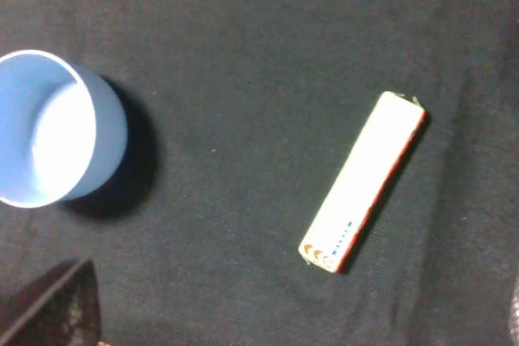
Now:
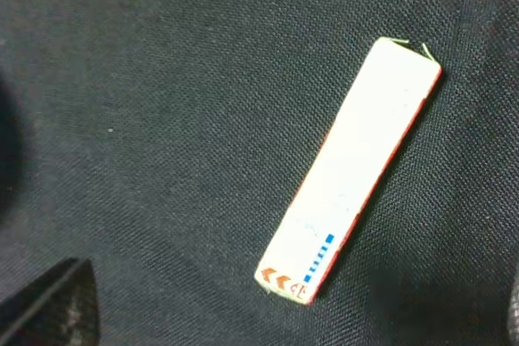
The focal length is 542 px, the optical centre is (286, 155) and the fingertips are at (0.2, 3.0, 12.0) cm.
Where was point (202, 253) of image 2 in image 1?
[265, 236]
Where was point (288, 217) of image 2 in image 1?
[323, 207]
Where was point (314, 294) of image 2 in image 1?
[338, 265]
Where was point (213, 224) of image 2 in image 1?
[274, 216]
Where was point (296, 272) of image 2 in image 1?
[326, 248]
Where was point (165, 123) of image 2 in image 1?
[248, 147]
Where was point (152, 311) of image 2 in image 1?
[229, 278]
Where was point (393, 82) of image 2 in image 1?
[393, 119]
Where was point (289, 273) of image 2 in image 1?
[321, 248]
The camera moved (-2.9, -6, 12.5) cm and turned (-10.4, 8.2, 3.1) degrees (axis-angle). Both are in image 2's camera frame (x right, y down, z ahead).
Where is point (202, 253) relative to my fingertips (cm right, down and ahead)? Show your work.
Match in image 1: (265, 236)
Lens distortion: small
With the camera's turn undone = (265, 236) rotated by (10.4, -8.2, -3.1) degrees = (189, 141)
Parallax in y = 141 - 253 = -112 px
Pixels from centre = 141 - 155 = -14 px
Depth = (focal length * move down - pixels from centre * move ahead) / parallax = (542 * (-6) - (-14) * 12.5) / (-112) = (-3252 - (-175)) / (-112) = -3077 / (-112) = 27.5 cm
Right of the camera = (x - centre x) * depth / focal length = (202 - 286) * 27.5 / 542 = -4.3 cm
Down from the camera = (y - centre y) * depth / focal length = (253 - 155) * 27.5 / 542 = 5.0 cm
From the fingertips = (right, down, depth) - fingertips = (-4.3, 5.0, 27.5) - (0.2, 3.0, 12.0) = (-4.5, 2.0, 15.5) cm
Is that point where the fingertips would close? no
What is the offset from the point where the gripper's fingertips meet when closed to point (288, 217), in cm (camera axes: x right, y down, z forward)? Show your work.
Match in image 1: (323, 207)
Lens distortion: small
With the camera's turn undone = (323, 207) rotated by (10.4, -8.2, -3.1) degrees = (245, 108)
Parallax in y = 108 - 217 = -109 px
Pixels from centre = 108 - 155 = -47 px
Depth = (focal length * move down - pixels from centre * move ahead) / parallax = (542 * (-6) - (-47) * 12.5) / (-109) = (-3252 - (-587.5)) / (-109) = -2664.5 / (-109) = 24.4 cm
Right of the camera = (x - centre x) * depth / focal length = (288 - 286) * 24.4 / 542 = 0.1 cm
Down from the camera = (y - centre y) * depth / focal length = (217 - 155) * 24.4 / 542 = 2.8 cm
From the fingertips = (right, down, depth) - fingertips = (0.1, 2.8, 24.4) - (0.2, 3.0, 12.0) = (-0.1, -0.2, 12.4) cm
Is that point where the fingertips would close? no
